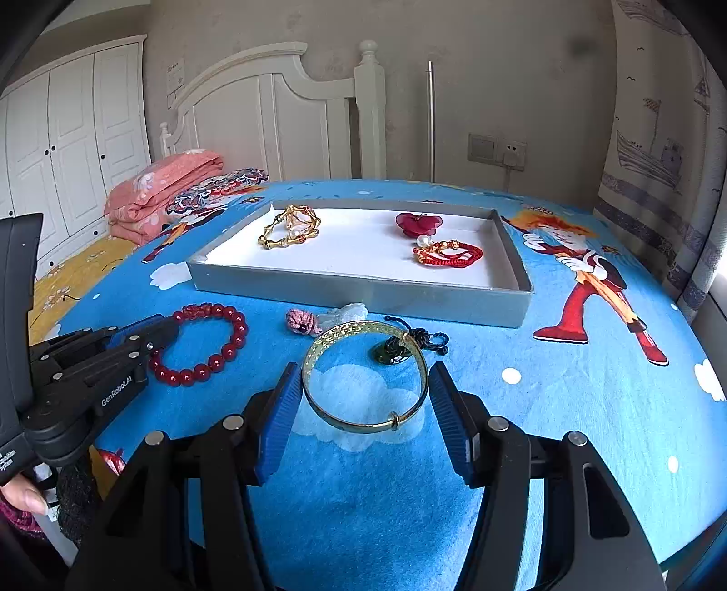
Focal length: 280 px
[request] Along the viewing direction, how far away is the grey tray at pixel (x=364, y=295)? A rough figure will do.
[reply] The grey tray at pixel (x=364, y=295) sits about 19 cm away.
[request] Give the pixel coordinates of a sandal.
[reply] I can't spot any sandal.
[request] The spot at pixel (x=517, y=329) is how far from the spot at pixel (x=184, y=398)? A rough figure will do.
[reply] Around 23 cm.
